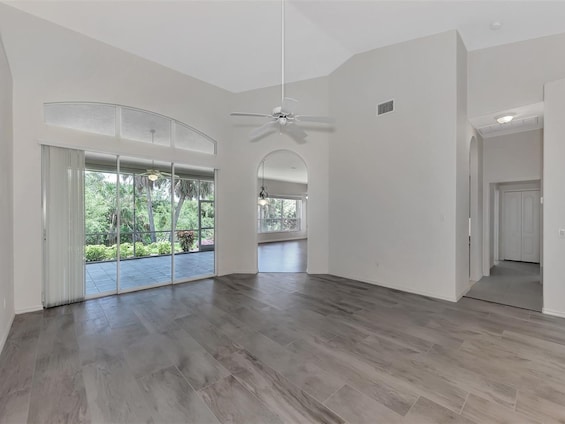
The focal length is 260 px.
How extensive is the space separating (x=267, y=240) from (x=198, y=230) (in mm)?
7023

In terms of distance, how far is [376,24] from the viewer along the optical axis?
13.7ft

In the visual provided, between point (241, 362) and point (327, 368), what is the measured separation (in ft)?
2.70

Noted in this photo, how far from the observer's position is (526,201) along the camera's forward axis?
7237mm

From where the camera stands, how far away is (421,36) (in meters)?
4.34

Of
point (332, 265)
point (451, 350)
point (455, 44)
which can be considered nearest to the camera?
point (451, 350)

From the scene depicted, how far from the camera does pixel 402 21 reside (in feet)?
13.2

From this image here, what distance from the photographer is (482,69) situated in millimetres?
4429

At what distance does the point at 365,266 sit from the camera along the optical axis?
17.1 ft

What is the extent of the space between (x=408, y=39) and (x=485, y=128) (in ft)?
8.71

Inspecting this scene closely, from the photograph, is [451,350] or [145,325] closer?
[451,350]

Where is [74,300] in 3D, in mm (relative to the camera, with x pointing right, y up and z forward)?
(-3278, -1399, 4149)

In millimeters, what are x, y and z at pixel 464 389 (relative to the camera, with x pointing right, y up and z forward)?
(1490, -1449, 2067)

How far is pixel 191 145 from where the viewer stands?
5.48m

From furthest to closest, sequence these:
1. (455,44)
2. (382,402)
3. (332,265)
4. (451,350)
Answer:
(332,265)
(455,44)
(451,350)
(382,402)

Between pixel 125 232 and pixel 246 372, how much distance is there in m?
3.73

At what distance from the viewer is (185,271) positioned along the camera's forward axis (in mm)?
5819

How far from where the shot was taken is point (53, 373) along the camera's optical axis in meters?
2.37

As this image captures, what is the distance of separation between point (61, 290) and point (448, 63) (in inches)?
279

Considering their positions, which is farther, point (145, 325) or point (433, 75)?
point (433, 75)

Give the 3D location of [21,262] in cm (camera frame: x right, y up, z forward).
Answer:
(-367, -71, 372)

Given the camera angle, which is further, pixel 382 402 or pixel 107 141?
pixel 107 141

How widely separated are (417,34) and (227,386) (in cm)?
566
